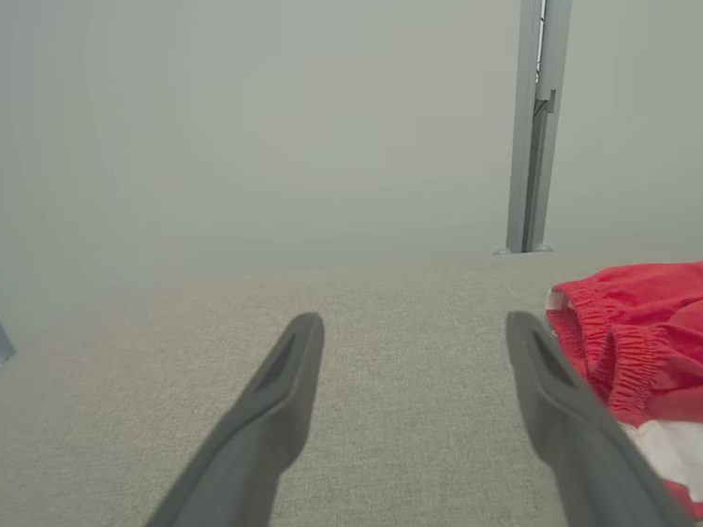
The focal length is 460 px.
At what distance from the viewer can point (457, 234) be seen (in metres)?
0.78

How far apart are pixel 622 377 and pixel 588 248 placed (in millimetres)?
673

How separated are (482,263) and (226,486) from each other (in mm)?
407

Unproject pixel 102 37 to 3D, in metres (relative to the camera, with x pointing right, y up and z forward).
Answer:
(-0.330, 0.302, 0.681)

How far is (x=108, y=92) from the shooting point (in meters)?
0.71

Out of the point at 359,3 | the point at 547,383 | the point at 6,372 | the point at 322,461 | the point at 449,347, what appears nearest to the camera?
the point at 547,383

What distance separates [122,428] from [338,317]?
162 millimetres

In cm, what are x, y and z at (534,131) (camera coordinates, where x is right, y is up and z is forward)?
(29.5, 21.4, 72.0)

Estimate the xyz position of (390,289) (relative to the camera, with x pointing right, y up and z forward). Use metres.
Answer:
(0.036, -0.024, 0.409)

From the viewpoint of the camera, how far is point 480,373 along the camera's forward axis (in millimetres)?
284

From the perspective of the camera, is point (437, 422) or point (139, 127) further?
point (139, 127)

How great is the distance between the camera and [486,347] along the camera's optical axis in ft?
1.02

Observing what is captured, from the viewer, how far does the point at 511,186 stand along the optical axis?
74.7 centimetres

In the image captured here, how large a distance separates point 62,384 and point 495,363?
0.30 m

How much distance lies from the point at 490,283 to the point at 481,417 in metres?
0.18

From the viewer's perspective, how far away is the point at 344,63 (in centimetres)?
68.6

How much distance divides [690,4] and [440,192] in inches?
18.22

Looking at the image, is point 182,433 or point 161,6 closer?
point 182,433

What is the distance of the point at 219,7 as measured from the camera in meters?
0.66

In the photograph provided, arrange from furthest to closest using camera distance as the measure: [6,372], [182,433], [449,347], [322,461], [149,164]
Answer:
1. [149,164]
2. [6,372]
3. [449,347]
4. [182,433]
5. [322,461]

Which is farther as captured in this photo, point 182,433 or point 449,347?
point 449,347

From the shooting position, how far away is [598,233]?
0.77 meters

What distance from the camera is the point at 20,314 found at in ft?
2.90
